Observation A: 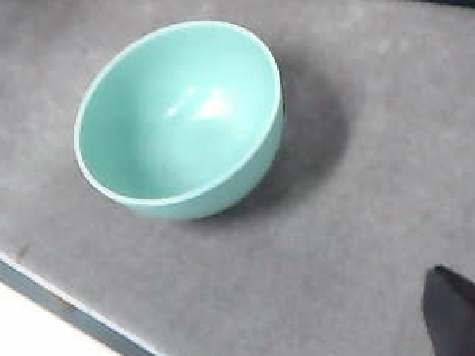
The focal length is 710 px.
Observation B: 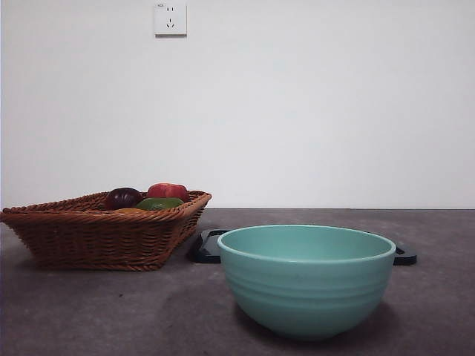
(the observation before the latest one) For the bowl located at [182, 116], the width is 11.5cm.
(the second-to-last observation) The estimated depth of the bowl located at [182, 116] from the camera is 43.8cm.
